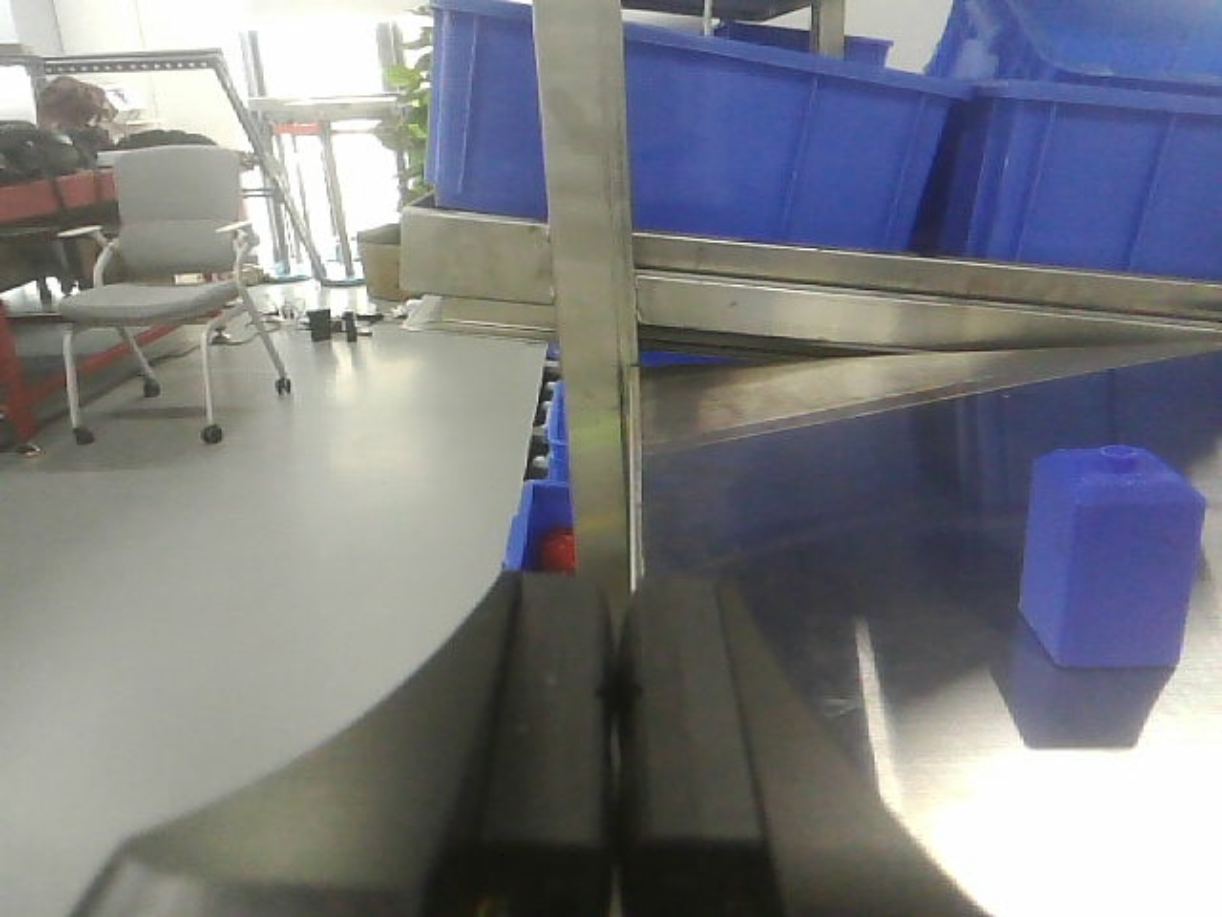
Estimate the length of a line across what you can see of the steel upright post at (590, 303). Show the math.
Actual size ≈ 6.2 cm
Edges: (554, 305), (634, 301)
Size in pixels = √((634 - 554)² + (305 - 301)²) = 80 px
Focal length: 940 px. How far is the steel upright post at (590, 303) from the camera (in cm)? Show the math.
Distance from the camera = focal length × actual size / size in pixels = 940 × 6.2 / 80 = 72.8 cm
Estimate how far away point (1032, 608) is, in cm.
36.8
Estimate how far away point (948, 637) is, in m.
0.373
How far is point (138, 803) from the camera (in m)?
1.339
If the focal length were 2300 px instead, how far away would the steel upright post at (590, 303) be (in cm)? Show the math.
Distance from the camera = focal length × actual size / size in pixels = 2300 × 6.2 / 80 = 178.2 cm
